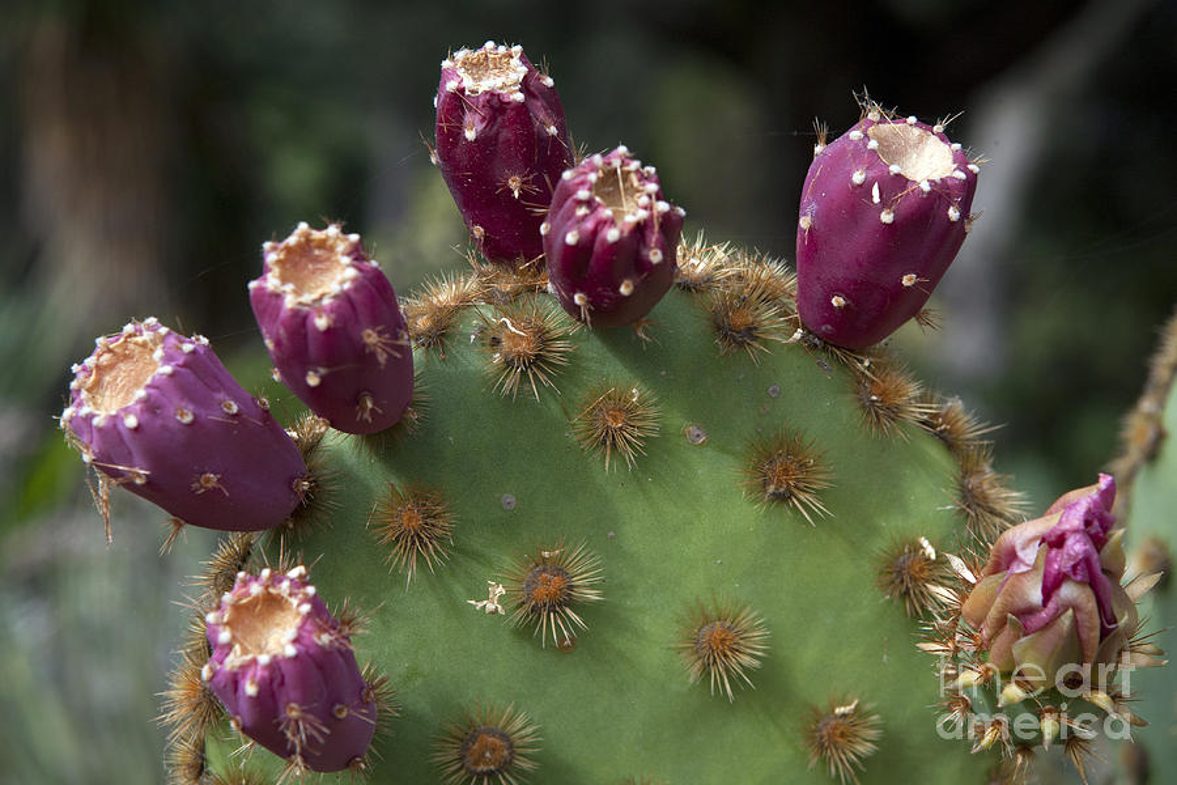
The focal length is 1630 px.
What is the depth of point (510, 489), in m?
0.423
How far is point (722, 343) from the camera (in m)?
0.438
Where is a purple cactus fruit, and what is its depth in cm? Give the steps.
Pixel: (182, 431)
Edge pixels: (85, 360), (292, 509)
Span in the image = sqrt((292 - 85)^2 + (509 - 360)^2) = 255 px
True span: about 6.0 cm
Distance = focal length * true span / span in the image = 1630 * 6.0 / 255 = 38.4 cm
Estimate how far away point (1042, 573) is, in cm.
38.0
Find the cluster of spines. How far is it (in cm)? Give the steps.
Pixel: (412, 527)
Edge pixels: (403, 488), (430, 572)
Span in the image = sqrt((430 - 403)^2 + (572 - 488)^2) = 88 px
True span: about 2.2 cm
Distance = focal length * true span / span in the image = 1630 * 2.2 / 88 = 40.8 cm
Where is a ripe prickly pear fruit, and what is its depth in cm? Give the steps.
Pixel: (878, 225)
Edge pixels: (833, 343), (920, 123)
Span in the image = sqrt((920 - 833)^2 + (343 - 123)^2) = 237 px
True span: about 6.0 cm
Distance = focal length * true span / span in the image = 1630 * 6.0 / 237 = 41.3 cm
